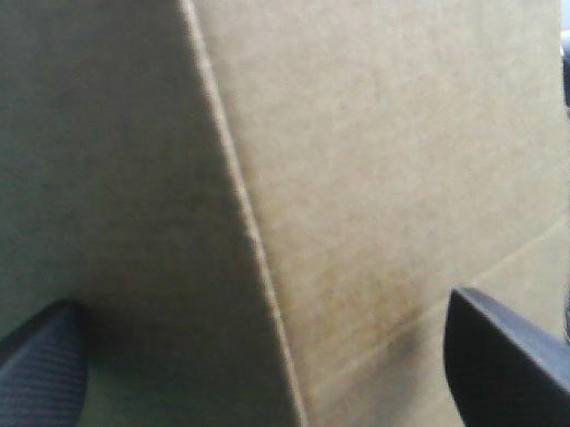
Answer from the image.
further back: point (401, 403) or point (220, 271)	point (401, 403)
camera depth of point (171, 234)	4.0 in
point (312, 404)–point (401, 403) distance	1.2 in
point (275, 376) / point (220, 271) distance	0.9 in
